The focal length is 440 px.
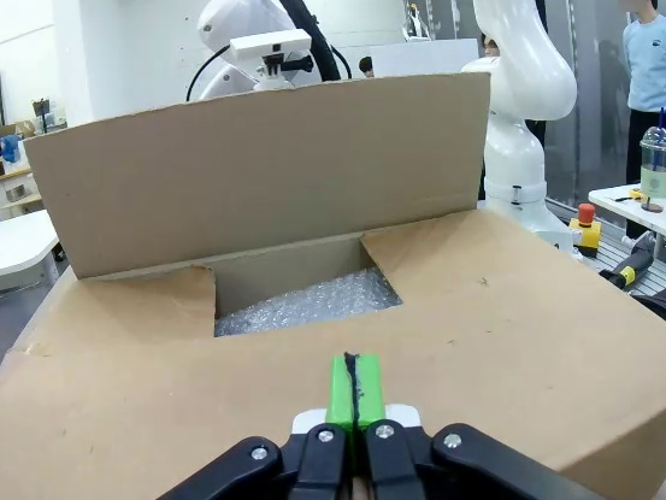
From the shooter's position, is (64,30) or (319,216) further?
(64,30)

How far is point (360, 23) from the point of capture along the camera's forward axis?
505.7 centimetres

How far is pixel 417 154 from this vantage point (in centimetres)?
33.4

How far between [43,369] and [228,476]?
17.9 cm

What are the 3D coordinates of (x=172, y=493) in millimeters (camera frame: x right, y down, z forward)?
(-34, 51, 78)

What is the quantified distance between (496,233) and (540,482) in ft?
0.872

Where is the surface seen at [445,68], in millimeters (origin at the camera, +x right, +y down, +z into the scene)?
(588, -951, 2095)

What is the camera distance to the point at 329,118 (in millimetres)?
304

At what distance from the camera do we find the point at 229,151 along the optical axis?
0.981 feet

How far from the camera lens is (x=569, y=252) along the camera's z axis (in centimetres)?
76.3

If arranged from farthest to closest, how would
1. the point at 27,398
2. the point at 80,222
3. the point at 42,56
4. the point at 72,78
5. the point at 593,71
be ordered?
the point at 42,56 → the point at 72,78 → the point at 593,71 → the point at 80,222 → the point at 27,398

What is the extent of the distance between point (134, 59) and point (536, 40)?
4554 mm

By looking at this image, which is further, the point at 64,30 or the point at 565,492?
the point at 64,30

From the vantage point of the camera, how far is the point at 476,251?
295 mm

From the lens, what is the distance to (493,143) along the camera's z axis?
2.296ft

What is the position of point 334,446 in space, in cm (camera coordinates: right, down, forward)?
(0.0, 4.6, 9.6)

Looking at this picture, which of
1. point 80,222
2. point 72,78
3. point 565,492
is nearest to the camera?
point 565,492

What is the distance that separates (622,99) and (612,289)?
10.305 feet

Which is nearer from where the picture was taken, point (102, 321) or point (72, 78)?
point (102, 321)

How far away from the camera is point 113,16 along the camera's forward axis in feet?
11.403

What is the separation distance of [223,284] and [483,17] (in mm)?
586

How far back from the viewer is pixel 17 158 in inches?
139.90

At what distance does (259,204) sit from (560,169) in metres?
3.761
